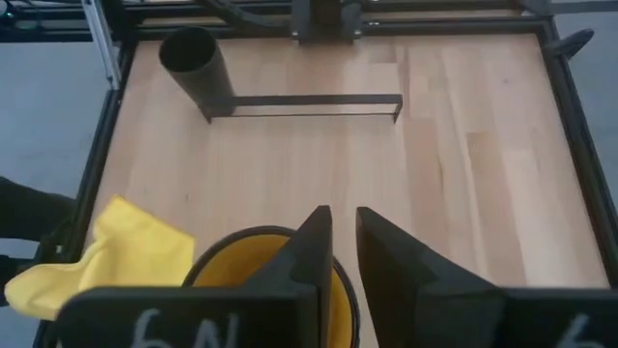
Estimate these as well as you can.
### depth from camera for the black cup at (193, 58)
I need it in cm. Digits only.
44

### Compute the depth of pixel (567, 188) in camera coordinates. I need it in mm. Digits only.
440

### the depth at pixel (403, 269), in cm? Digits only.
6

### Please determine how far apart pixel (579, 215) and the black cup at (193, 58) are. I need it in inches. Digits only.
23

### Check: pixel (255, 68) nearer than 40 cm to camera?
no

